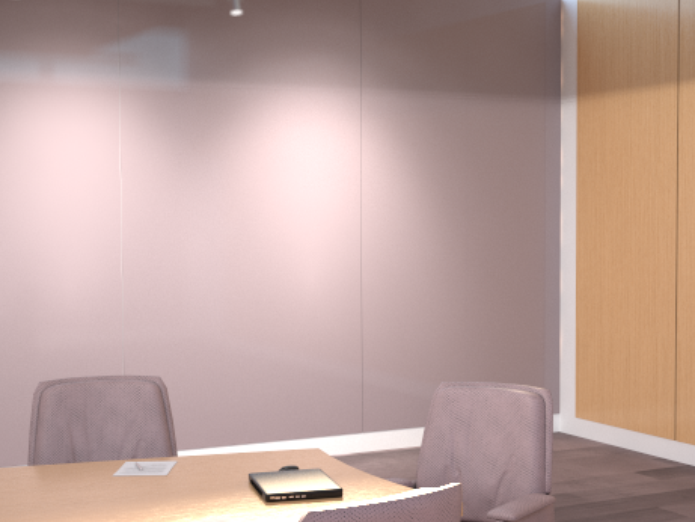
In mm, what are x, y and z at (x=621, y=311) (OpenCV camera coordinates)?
(1804, 332, 8675)

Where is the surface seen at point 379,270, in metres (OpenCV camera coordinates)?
(0.21, 0.06, 8.71)

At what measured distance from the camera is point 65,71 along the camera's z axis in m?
7.80

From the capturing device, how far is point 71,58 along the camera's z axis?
7817 mm

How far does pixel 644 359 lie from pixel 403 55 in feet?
8.26

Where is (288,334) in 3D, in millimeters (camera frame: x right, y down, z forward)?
(-363, 459, 8449)

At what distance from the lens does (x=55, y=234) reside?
7.81 m

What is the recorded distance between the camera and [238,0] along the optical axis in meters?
8.23

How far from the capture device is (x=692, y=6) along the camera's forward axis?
26.2 feet

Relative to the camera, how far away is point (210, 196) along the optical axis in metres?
8.20

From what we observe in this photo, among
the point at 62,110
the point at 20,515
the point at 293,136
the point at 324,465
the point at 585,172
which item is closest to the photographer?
the point at 20,515

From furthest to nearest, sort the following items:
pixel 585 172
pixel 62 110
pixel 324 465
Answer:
pixel 585 172, pixel 62 110, pixel 324 465

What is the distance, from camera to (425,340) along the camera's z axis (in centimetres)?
888

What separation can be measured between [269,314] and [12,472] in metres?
4.08

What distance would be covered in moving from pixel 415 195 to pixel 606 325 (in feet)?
5.07

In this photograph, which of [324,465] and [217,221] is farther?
[217,221]

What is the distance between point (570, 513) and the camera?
6.86 meters

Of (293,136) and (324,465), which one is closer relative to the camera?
(324,465)

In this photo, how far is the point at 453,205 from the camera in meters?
8.93

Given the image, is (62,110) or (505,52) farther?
(505,52)

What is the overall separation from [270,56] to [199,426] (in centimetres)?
230

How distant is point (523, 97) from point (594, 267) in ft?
4.18

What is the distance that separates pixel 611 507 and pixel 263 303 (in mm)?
2586
